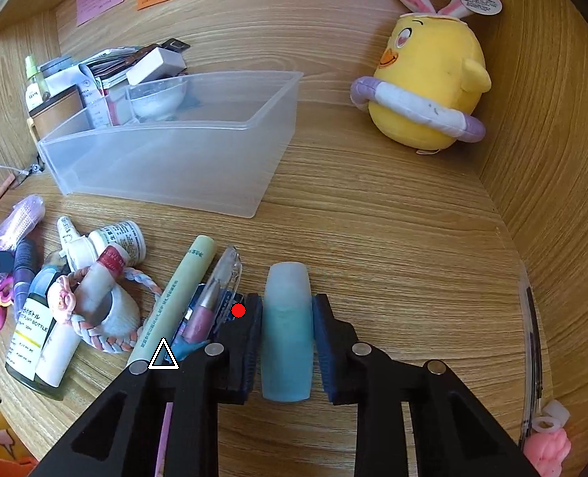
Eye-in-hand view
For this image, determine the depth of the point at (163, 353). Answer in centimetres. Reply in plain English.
The camera is 9.8 centimeters from the point at (163, 353).
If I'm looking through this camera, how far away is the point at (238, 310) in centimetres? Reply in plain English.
It's roughly 10.3 centimeters from the lens.
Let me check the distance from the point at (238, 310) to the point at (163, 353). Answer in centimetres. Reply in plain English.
Roughly 4.5 centimeters.
